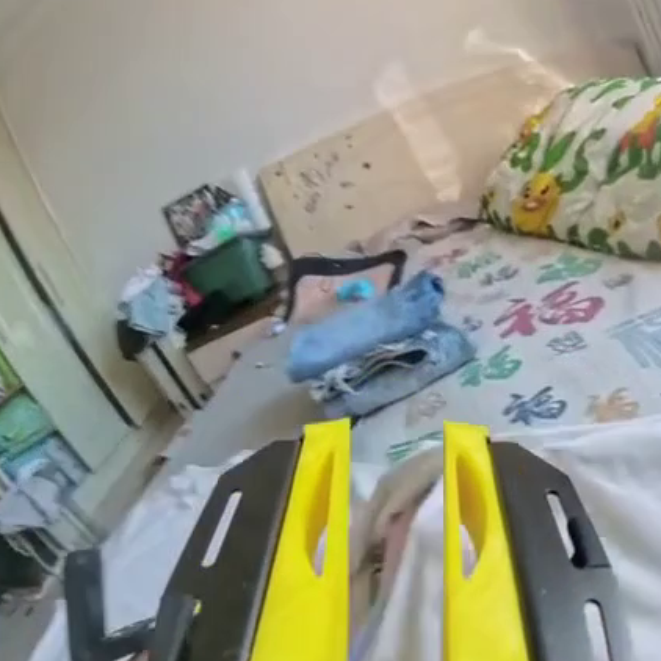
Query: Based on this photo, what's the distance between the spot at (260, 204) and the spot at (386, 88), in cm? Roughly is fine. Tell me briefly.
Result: Close to 103 cm.
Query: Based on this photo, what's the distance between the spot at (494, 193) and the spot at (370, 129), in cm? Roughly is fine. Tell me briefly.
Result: Close to 112 cm.
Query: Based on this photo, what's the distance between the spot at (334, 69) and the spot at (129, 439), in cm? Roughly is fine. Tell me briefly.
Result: Close to 292 cm.
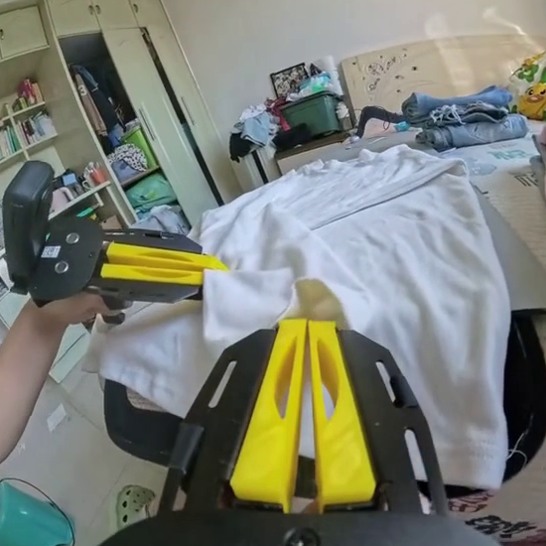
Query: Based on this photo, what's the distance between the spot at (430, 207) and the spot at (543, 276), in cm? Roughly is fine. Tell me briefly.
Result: Close to 18 cm.
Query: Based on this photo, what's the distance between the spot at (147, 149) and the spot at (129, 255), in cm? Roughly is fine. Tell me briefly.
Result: Close to 297 cm.
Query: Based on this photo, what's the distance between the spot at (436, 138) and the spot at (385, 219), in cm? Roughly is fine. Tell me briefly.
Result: Close to 60 cm.
